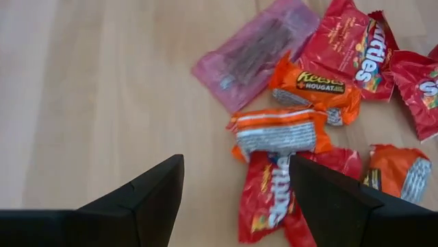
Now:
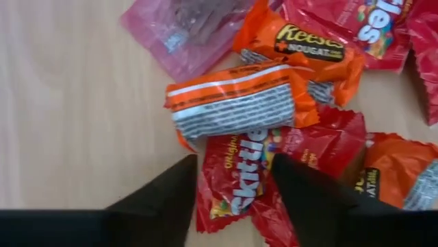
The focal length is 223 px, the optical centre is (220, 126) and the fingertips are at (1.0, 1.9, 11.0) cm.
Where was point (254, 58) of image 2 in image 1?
[282, 94]
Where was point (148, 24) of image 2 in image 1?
[209, 71]
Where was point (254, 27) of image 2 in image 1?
[281, 74]
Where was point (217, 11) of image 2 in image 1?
[256, 63]
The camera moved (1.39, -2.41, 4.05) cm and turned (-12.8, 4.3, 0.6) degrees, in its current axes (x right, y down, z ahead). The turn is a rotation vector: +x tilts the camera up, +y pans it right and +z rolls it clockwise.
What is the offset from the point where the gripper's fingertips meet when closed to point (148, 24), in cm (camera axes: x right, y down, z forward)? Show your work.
In image 1: (209, 71)
Lens distortion: small
Corrected for the turn = (209, 71) rotated by (12.8, -4.3, -0.6) degrees = (189, 14)
Parallax in x = 189 - 148 = 41 px
Pixels from centre = 189 - 220 = -31 px
Depth = (focal length × move right - pixels from centre × move ahead) / parallax = (223 × 1.39 - (-31) × 4.05) / 41 = (309.97 - (-125.55)) / 41 = 435.52 / 41 = 10.6 cm
Right of the camera = (x - centre x) × depth / focal length = (148 - 220) × 10.6 / 223 = -3.4 cm
Down from the camera = (y - centre y) × depth / focal length = (24 - 126) × 10.6 / 223 = -4.8 cm
From the fingertips = (right, down, depth) - fingertips = (-3.4, -4.8, 10.6) - (1.0, 1.9, 11.0) = (-4.4, -6.7, -0.4) cm
Between the fingers? no
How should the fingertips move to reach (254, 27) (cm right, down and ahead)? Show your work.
In image 1: (281, 74)
Lens distortion: small
Corrected for the turn = (281, 74) rotated by (12.8, -4.3, -0.6) degrees = (267, 19)
Parallax in x = 267 - 254 = 13 px
Pixels from centre = 267 - 220 = 47 px
Depth = (focal length × move right - pixels from centre × move ahead) / parallax = (223 × 1.39 - 47 × 4.05) / 13 = (309.97 - 190.35) / 13 = 119.62 / 13 = 9.2 cm
Right of the camera = (x - centre x) × depth / focal length = (254 - 220) × 9.2 / 223 = 1.4 cm
Down from the camera = (y - centre y) × depth / focal length = (27 - 126) × 9.2 / 223 = -4.1 cm
From the fingertips = (right, down, depth) - fingertips = (1.4, -4.1, 9.2) - (1.0, 1.9, 11.0) = (0.4, -6.0, -1.8) cm
Between the fingers? no
